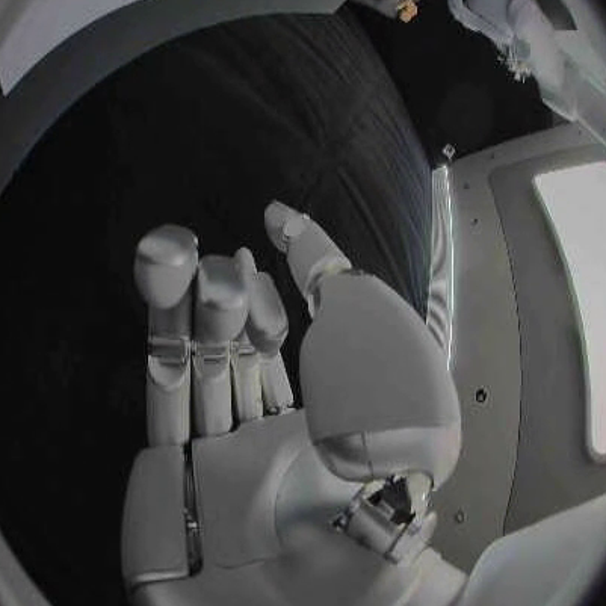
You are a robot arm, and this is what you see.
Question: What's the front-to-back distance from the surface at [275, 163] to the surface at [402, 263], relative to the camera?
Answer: Approximately 27.8 in.

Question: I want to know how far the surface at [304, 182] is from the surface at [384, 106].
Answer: Approximately 52.0 in.

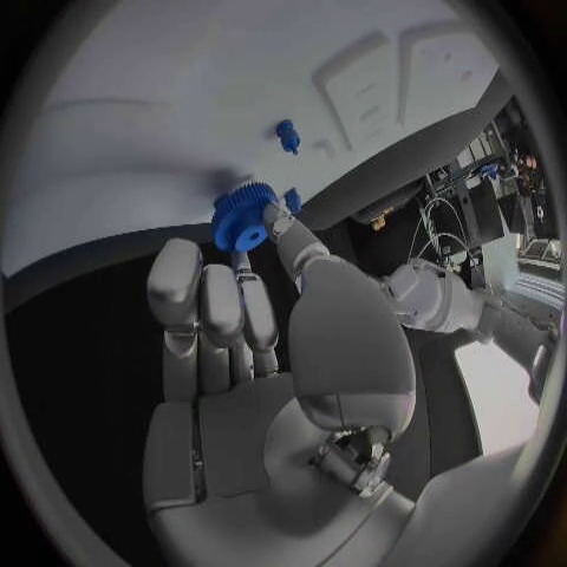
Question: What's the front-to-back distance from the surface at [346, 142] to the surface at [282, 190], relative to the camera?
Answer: Approximately 2.1 in.

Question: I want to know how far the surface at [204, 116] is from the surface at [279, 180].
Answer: Approximately 4.4 in.

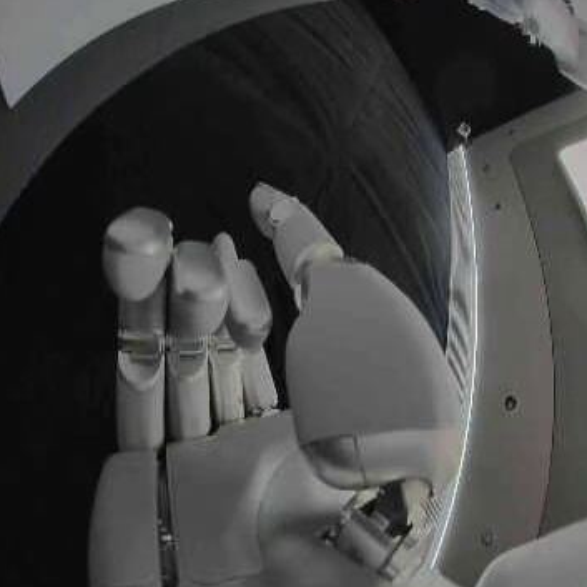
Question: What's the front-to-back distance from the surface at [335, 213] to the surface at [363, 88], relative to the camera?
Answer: Approximately 9.3 in.

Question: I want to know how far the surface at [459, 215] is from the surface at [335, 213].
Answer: Approximately 73.3 in.

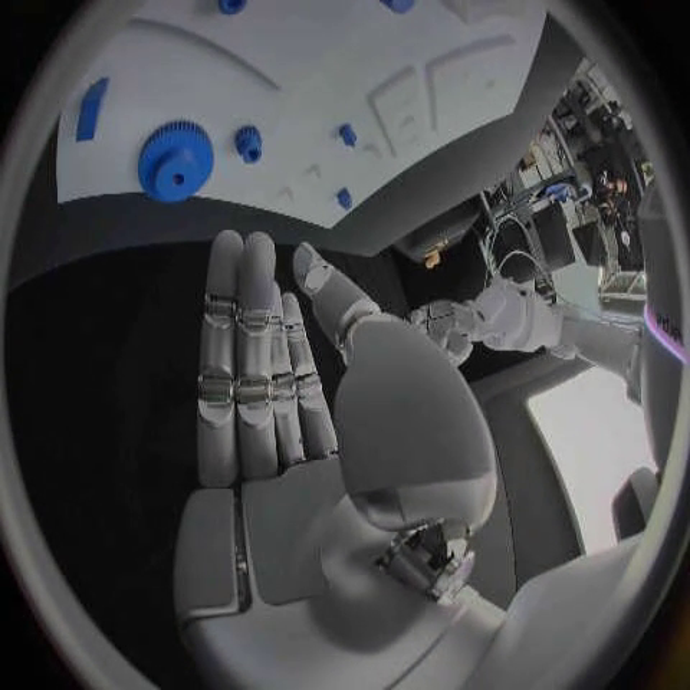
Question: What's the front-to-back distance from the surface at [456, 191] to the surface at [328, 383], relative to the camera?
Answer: Approximately 20.1 in.

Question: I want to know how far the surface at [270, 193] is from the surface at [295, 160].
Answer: Approximately 1.8 in.

